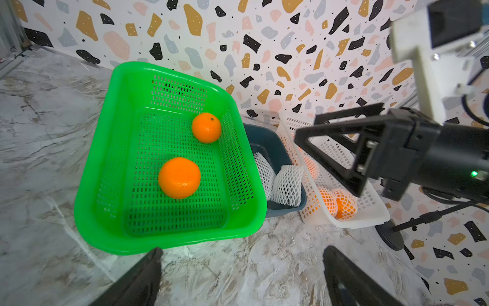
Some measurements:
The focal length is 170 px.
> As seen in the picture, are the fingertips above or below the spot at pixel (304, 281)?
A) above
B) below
A
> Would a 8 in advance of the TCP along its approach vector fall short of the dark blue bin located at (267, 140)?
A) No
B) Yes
B
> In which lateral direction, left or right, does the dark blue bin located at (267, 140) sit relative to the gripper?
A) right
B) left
A
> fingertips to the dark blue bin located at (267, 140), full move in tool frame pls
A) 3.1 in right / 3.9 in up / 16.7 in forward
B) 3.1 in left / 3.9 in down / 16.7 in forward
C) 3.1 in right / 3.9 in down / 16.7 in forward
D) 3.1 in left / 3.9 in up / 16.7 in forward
C
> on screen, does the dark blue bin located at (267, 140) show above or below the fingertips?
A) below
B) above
B
